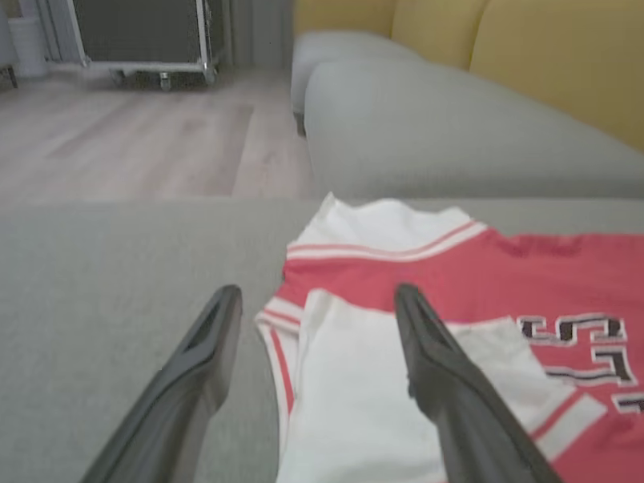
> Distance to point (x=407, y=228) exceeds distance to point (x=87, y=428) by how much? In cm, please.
about 16.3 cm
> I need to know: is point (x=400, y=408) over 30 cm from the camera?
no
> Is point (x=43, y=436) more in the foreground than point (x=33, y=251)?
yes
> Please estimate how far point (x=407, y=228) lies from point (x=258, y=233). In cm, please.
about 12.4 cm
